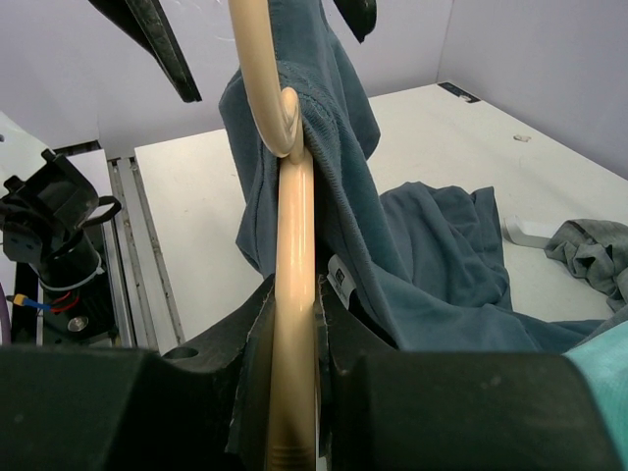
Is the point at (280,137) less than 2 inches away from where the picture was taken? (Y/N) Answer: N
Is the t-shirt seen at (412,255) less than 9 inches away from where the picture was taken? (Y/N) Answer: N
Is the point at (322,165) less than 2 inches away from where the picture was taken? (Y/N) Answer: N
Is the point at (114,319) less than 30 inches away from where the picture was taken? (Y/N) Answer: Y
Is the point at (130,135) less than 20 inches away from where the picture was taken? (Y/N) Answer: N
Is the point at (161,88) less than 40 inches away from where the picture was taken? (Y/N) Answer: Y
